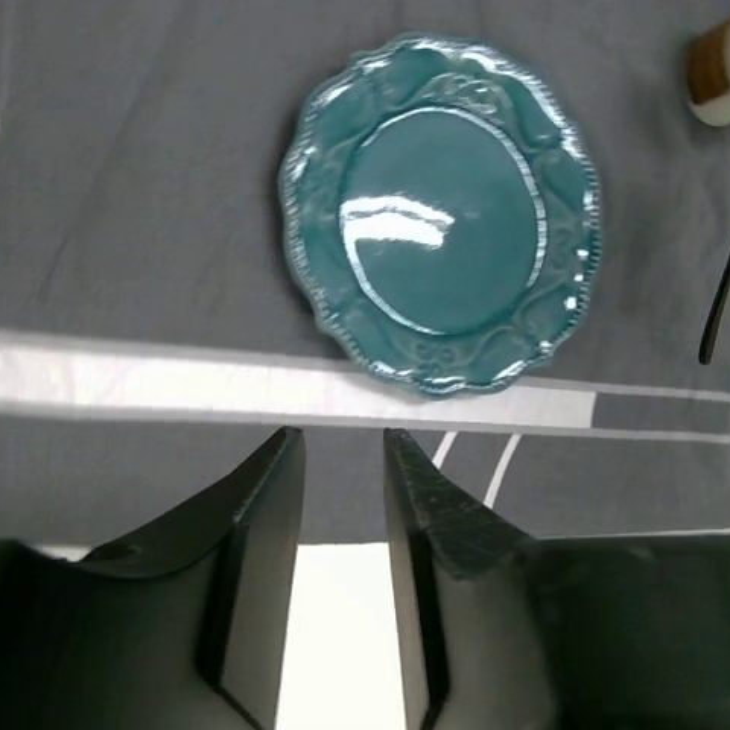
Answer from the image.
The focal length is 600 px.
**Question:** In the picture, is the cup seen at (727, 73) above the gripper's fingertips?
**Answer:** yep

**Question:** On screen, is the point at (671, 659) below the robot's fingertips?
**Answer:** yep

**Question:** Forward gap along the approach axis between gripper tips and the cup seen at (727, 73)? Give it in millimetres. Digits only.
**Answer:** 316

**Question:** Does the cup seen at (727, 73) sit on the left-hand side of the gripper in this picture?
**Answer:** nope

